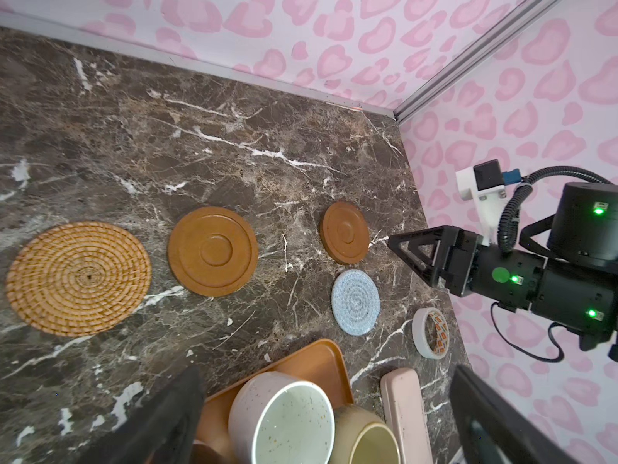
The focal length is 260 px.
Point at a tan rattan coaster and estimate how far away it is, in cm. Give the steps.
Location: (80, 273)
Edges: (69, 223), (88, 334)
Size in pixels = sqrt((88 - 69)^2 + (334 - 223)^2) = 113 px
Physical size ≈ 10.5 cm
Depth = focal length * physical size / size in pixels = 260 * 10.5 / 113 = 24.2 cm
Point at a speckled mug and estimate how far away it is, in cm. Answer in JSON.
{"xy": [281, 418], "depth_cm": 32.3}
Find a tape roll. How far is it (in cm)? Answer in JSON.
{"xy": [428, 313], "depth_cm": 52.8}
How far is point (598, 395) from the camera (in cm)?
50.6
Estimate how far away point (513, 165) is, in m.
0.567
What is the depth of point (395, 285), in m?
0.529
